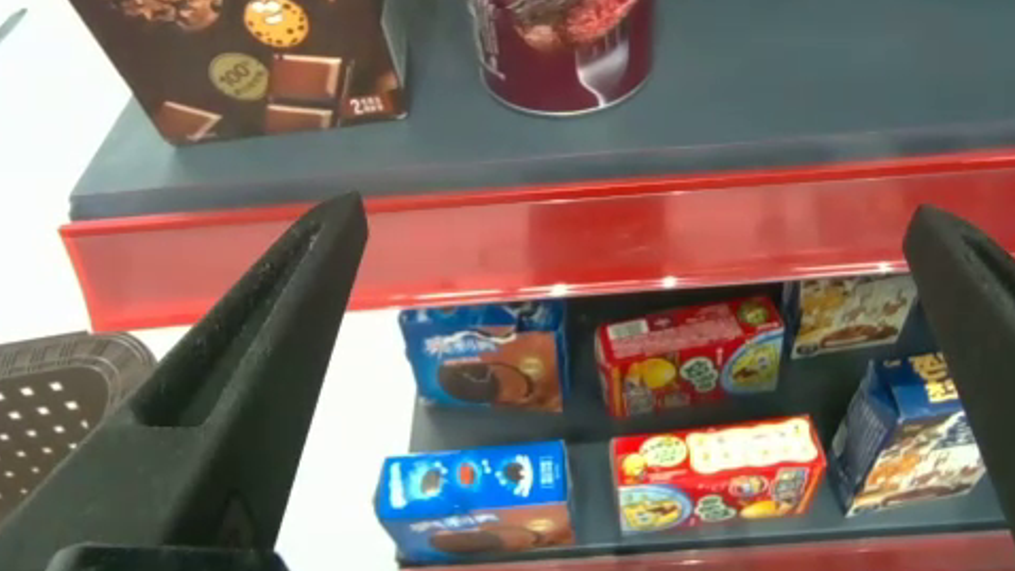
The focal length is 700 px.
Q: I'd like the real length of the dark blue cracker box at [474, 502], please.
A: About 5.3 inches
